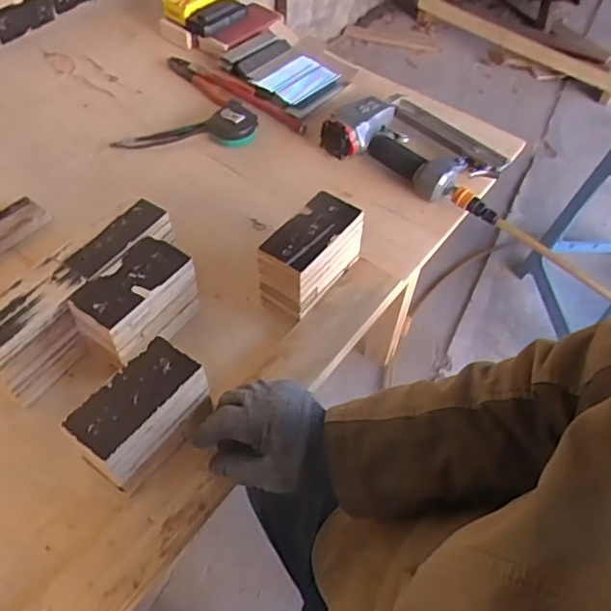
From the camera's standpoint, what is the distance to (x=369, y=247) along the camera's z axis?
2.468 feet

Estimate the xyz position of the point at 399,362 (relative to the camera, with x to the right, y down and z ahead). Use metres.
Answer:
(0.225, 0.137, 1.405)

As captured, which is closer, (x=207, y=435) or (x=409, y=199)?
(x=207, y=435)

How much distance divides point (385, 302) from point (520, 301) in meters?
0.904

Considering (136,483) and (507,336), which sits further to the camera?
(507,336)

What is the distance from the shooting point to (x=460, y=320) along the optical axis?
143.9 cm

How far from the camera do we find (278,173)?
0.819 meters

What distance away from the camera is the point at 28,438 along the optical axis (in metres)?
0.589

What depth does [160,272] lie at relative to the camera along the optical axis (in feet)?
2.009

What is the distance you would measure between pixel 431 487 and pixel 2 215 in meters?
0.603

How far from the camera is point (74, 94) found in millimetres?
905

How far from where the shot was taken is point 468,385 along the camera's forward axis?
0.509 meters

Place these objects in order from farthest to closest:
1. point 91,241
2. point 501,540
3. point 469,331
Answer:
point 469,331 → point 91,241 → point 501,540

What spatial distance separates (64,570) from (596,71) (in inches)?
91.68

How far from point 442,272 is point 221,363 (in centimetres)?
106.0

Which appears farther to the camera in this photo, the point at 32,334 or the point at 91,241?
the point at 91,241

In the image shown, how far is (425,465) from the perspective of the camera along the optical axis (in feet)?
1.593

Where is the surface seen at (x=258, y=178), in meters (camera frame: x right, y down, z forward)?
(-0.065, -0.177, 0.820)

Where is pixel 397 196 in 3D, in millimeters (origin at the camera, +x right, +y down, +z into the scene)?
(128, -152, 816)

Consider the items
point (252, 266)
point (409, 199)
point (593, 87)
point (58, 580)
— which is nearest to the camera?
point (58, 580)

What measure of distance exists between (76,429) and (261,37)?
742 mm

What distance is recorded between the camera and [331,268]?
0.667m

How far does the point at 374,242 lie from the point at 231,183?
0.716 feet
